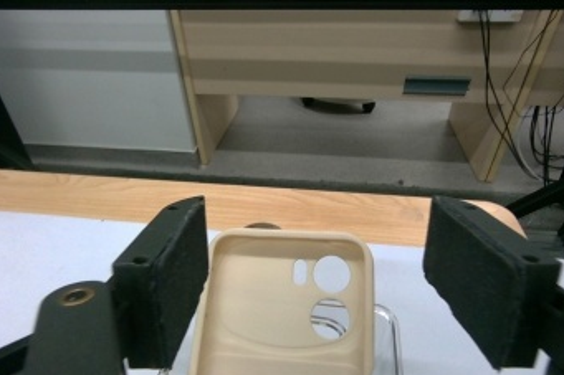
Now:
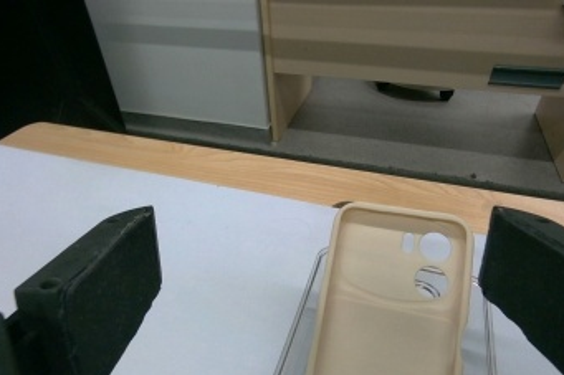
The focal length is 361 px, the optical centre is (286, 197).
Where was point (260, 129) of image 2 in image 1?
[187, 153]
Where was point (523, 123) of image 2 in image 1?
[439, 129]
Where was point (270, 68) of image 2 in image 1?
[190, 90]
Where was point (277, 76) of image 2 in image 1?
[198, 98]
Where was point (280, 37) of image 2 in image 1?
[197, 57]
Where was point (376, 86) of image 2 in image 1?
[302, 102]
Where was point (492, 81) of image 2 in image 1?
[406, 91]
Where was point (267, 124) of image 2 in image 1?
[193, 147]
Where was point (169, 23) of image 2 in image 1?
[74, 47]
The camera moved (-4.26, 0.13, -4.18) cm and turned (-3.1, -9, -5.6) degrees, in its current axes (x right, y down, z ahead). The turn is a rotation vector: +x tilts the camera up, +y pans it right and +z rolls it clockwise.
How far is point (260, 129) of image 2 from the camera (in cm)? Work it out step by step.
In image 1: (187, 153)
Lens distortion: small
With the camera's turn undone = (187, 153) rotated by (3.1, 9, 5.6) degrees = (251, 128)
Shift in x = 251 - 260 = -9 px, too small to triangulate
Estimated depth: about 161.7 cm
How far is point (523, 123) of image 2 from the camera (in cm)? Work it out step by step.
In image 1: (439, 129)
Lens distortion: small
With the camera's turn undone = (439, 129) rotated by (3.1, 9, 5.6) degrees = (521, 121)
Shift in x = 521 - 523 = -2 px, too small to triangulate
Estimated depth: about 168.5 cm
